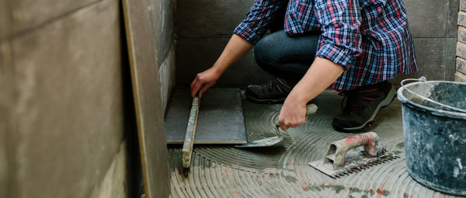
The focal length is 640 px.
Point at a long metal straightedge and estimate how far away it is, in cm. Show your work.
Pixel: (190, 133)
Opposite edges: (185, 167), (196, 96)
Size in pixels = sqrt((196 - 185)^2 + (167 - 96)^2) = 72 px
Actual size: about 21.5 cm
Distance = focal length * actual size / size in pixels = 640 * 21.5 / 72 = 191.1 cm
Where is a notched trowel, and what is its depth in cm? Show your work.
Pixel: (352, 155)
Opposite edges: (311, 165), (391, 151)
Size in pixels = sqrt((391 - 311)^2 + (165 - 151)^2) = 81 px
Actual size: about 24.5 cm
Distance = focal length * actual size / size in pixels = 640 * 24.5 / 81 = 193.6 cm
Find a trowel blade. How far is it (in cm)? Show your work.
Pixel: (353, 164)
Opposite edges: (309, 165), (399, 156)
Size in pixels = sqrt((399 - 309)^2 + (165 - 156)^2) = 90 px
Actual size: about 27.0 cm
Distance = focal length * actual size / size in pixels = 640 * 27.0 / 90 = 192.0 cm
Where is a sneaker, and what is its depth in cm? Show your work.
Pixel: (363, 106)
Opposite edges: (335, 129), (391, 84)
Size in pixels = sqrt((391 - 335)^2 + (129 - 84)^2) = 72 px
Actual size: about 24.7 cm
Distance = focal length * actual size / size in pixels = 640 * 24.7 / 72 = 219.6 cm
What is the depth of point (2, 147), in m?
1.070
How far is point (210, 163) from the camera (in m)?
1.915
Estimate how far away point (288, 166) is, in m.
1.909
